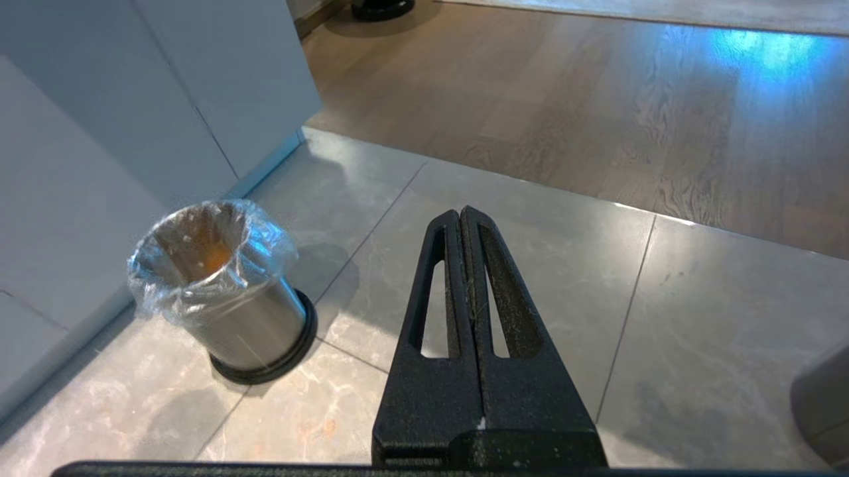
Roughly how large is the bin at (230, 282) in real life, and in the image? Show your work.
Real size ≈ 35.2 cm
Edge pixels: (157, 223), (310, 346)
Apparent size = √((310 − 157)² + (346 − 223)²) = 196 px
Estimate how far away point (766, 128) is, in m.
1.09
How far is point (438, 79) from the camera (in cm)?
142.9
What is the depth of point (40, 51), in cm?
66.8
